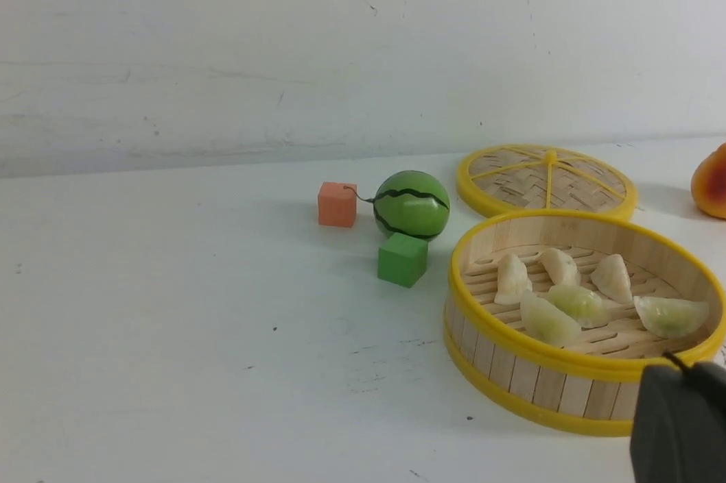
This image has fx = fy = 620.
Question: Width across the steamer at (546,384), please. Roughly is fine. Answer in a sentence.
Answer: For the steamer at (546,384), the width is 21 cm.

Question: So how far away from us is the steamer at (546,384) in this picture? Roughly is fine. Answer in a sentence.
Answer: The distance between the lens and the steamer at (546,384) is 43 cm.

